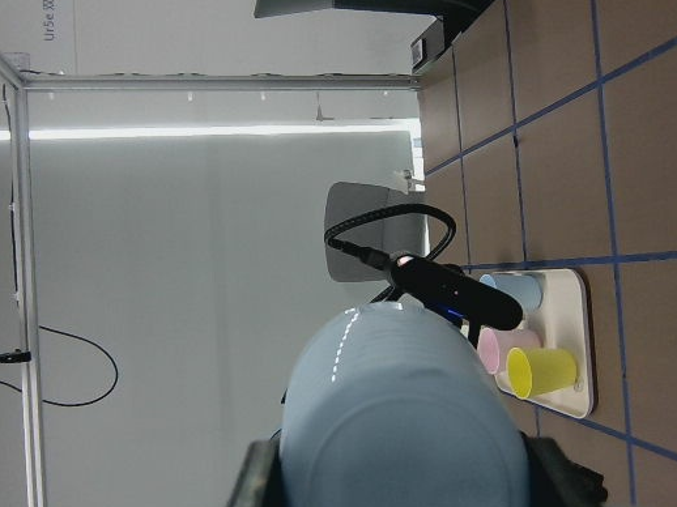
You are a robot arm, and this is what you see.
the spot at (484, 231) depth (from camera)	1187 mm.
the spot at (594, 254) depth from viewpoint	841 mm.
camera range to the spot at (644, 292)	743 mm.
